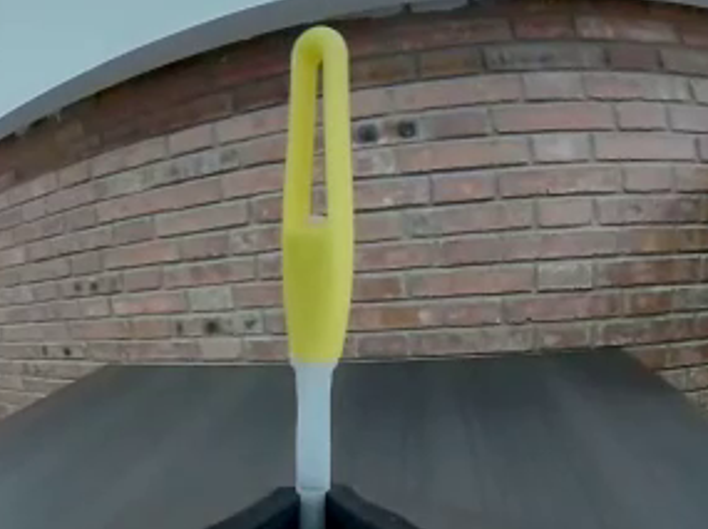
(1) Before I do anything, I need to know how wide the yellow handle is.
Solution: Approximately 0.018 m.
(2) Let me know the depth of the yellow handle.
Solution: Approximately 0.100 m.
